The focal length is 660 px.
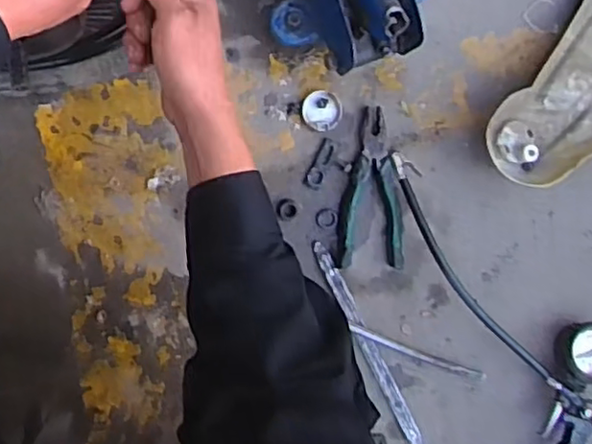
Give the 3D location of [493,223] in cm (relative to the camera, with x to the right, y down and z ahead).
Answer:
(24.7, 0.2, 86.7)

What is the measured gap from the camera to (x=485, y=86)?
84.1cm

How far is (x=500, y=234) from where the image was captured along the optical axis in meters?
0.868

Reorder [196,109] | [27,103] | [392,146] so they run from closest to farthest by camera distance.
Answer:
[196,109] → [27,103] → [392,146]

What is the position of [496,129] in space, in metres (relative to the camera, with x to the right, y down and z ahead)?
(0.241, -0.112, 0.828)

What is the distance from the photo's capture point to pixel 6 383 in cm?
76.5

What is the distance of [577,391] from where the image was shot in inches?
33.77

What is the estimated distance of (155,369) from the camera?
77.9 centimetres

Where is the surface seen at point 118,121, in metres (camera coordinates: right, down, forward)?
(-0.207, -0.118, 0.751)

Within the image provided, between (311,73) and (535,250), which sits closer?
(311,73)

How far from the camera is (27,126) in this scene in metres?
0.728

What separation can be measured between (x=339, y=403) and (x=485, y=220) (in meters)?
0.458

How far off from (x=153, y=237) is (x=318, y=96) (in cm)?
25.8

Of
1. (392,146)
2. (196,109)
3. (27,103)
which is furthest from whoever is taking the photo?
(392,146)

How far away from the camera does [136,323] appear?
30.41 inches

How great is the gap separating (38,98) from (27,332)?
0.275 meters

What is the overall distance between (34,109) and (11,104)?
25 mm

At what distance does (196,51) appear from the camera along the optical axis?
476 mm

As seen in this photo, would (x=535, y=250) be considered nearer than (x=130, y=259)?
No

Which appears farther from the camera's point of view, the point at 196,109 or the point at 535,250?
the point at 535,250

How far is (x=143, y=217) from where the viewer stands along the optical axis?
76.7cm

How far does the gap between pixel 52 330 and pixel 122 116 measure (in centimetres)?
26.4

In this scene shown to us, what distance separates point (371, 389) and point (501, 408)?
6.47 inches
